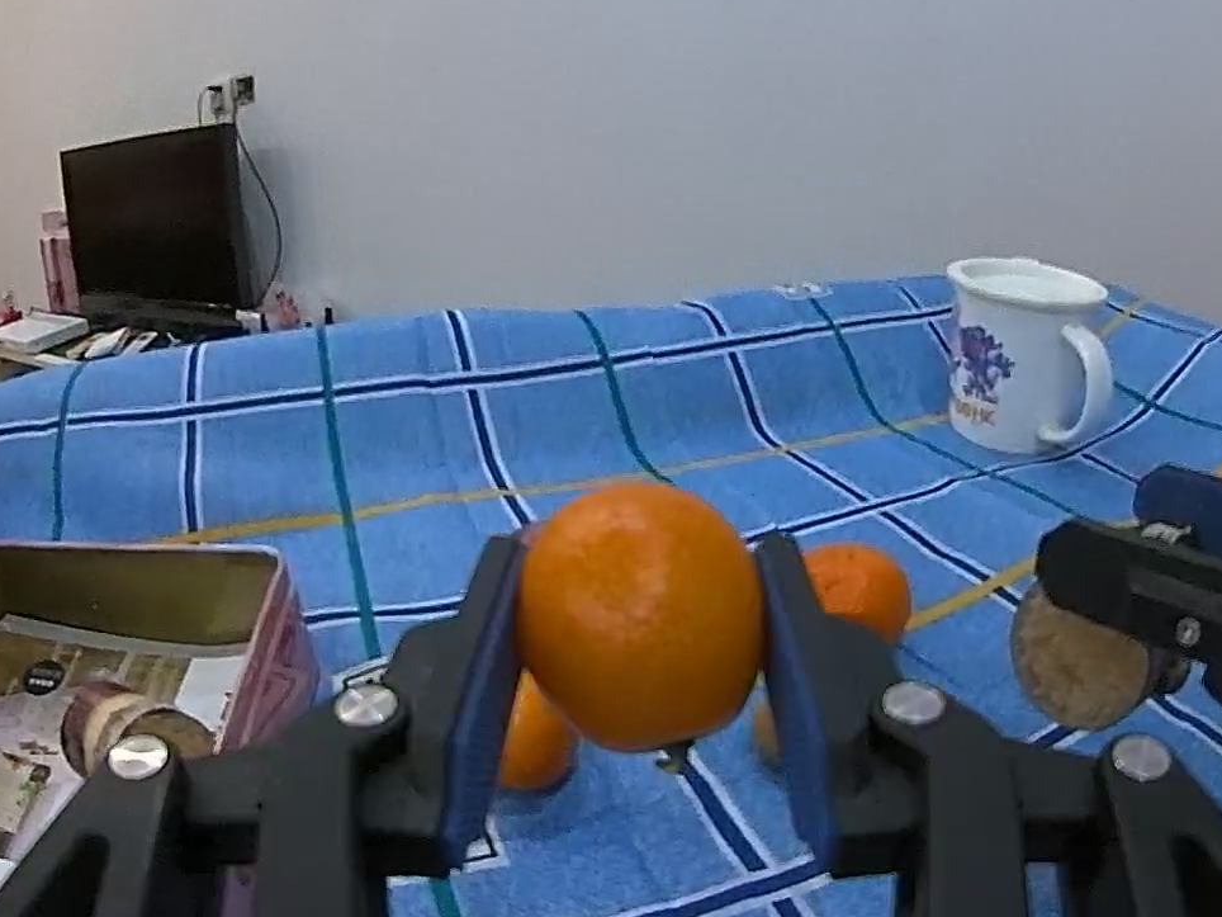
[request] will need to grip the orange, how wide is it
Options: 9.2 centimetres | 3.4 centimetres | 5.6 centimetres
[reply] 3.4 centimetres
